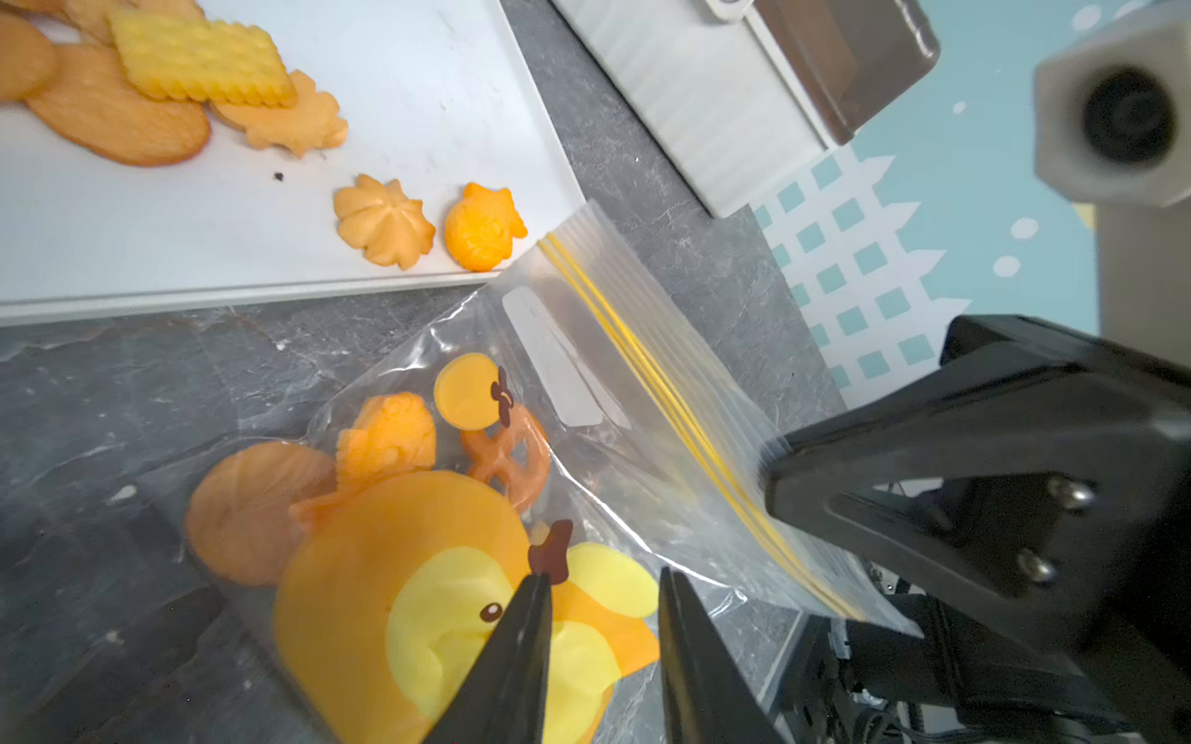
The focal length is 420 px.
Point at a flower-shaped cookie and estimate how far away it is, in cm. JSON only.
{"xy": [386, 228], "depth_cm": 18.6}
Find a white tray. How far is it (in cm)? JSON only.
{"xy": [200, 234], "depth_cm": 14.8}
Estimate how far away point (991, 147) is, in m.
0.436
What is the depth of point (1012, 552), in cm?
10.7
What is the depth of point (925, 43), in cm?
31.7
